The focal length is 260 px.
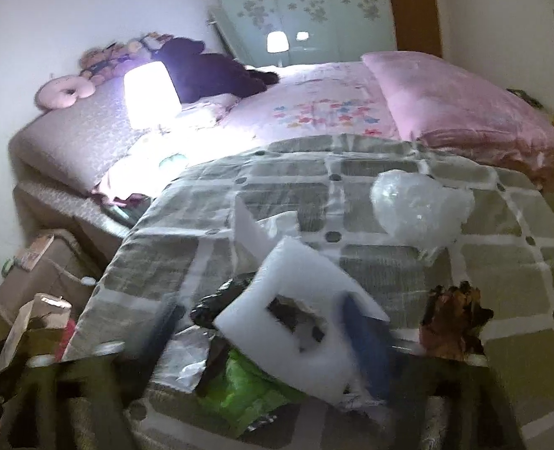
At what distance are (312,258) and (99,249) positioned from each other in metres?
1.01

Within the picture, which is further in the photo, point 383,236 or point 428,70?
point 428,70

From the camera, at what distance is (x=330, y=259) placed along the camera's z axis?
0.23m

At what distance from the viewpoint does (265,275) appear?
4.93 inches

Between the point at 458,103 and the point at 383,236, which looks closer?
the point at 383,236

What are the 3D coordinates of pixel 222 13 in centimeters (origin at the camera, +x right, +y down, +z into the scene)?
(-65.0, -278.1, 247.8)

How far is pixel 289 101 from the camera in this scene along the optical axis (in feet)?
3.59

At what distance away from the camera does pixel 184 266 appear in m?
0.25

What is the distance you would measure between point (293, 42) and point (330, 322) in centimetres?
362.9

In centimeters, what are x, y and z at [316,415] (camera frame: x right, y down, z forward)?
(2.9, 12.4, 13.4)

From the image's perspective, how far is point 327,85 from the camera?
1.22m

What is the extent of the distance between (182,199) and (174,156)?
60.4 centimetres

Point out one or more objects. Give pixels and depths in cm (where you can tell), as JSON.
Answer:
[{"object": "clear plastic bag", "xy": [417, 208]}, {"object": "white foam sheet", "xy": [304, 317], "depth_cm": 12.4}, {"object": "checked blanket", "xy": [513, 275]}]

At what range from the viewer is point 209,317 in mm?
149

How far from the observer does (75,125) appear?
797mm

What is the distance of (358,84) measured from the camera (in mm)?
1168

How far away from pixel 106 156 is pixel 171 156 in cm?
31.6

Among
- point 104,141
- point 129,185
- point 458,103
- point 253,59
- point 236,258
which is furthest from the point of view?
point 253,59
